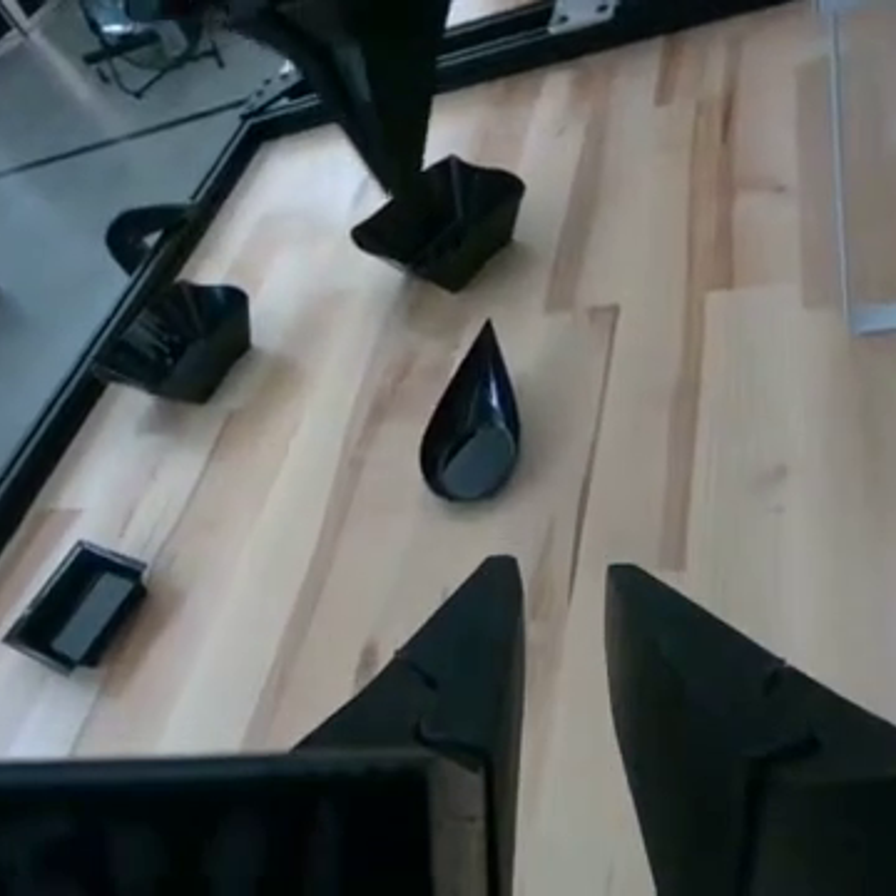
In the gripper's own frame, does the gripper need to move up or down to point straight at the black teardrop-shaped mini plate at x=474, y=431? Down
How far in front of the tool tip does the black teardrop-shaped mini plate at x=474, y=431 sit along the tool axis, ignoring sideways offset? 24.3 centimetres
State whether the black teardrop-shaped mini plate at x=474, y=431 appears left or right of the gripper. Left
